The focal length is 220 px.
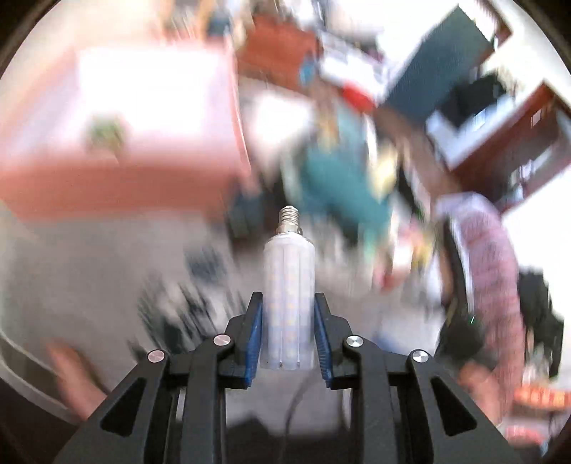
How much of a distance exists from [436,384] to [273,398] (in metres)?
0.257

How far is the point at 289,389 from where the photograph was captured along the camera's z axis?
0.250 meters

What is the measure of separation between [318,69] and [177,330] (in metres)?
2.341

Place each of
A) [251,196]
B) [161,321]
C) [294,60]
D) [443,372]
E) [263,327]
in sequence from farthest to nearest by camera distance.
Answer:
[294,60], [251,196], [161,321], [263,327], [443,372]

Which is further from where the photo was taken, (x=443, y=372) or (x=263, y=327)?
(x=263, y=327)

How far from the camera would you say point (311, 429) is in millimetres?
235

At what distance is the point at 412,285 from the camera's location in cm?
36.5

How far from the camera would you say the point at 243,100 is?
1.306 ft

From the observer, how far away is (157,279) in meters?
0.215

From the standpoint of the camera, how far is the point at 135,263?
0.210 m

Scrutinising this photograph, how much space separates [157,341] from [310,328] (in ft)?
0.589

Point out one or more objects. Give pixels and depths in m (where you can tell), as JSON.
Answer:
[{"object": "pink box", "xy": [118, 150]}, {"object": "corn-style LED bulb", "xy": [289, 286], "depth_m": 0.108}]

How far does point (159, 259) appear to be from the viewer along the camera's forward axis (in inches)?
8.85

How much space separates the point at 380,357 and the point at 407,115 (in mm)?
3180

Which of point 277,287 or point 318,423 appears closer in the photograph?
point 277,287

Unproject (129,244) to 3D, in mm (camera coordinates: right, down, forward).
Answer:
(-182, 2, 214)

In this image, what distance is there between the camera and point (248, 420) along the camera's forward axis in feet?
0.710

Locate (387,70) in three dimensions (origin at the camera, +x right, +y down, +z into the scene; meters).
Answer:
(1.168, -1.926, 1.700)
